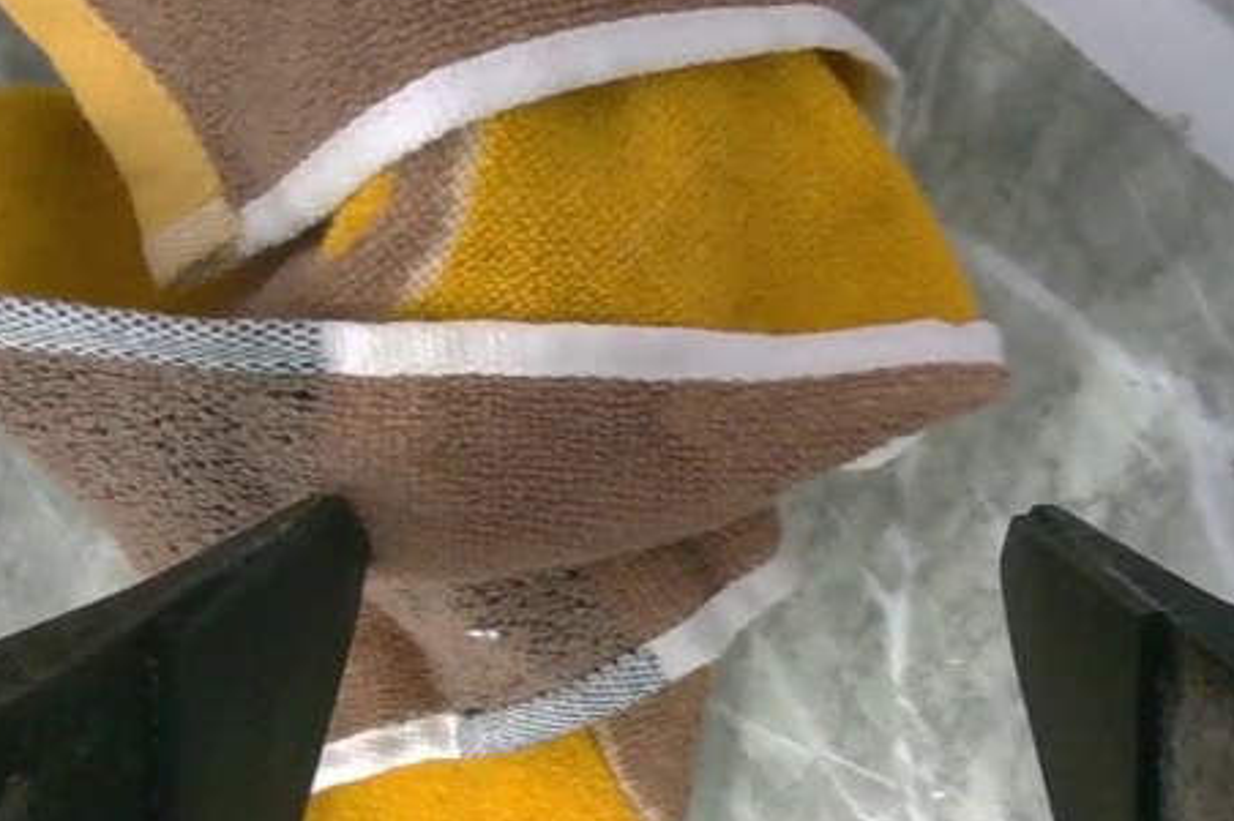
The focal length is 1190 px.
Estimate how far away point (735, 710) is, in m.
0.20
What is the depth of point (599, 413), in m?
0.14
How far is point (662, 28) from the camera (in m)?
0.14
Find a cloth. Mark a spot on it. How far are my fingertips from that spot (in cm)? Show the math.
Where the fingertips would meet: pixel (679, 536), depth ~ 14.9 cm
Cloth: pixel (443, 235), depth ~ 13.3 cm
Ahead = object depth - fingertip depth = 13.3 - 14.9 = -1.6 cm
Right of the fingertips ~ -2.6 cm
Down from the fingertips ~ -3.6 cm
Straight-line distance = sqrt(ahead**2 + right**2 + down**2) = sqrt((-1.6)**2 + (-2.6)**2 + (-3.6)**2) = 4.7 cm
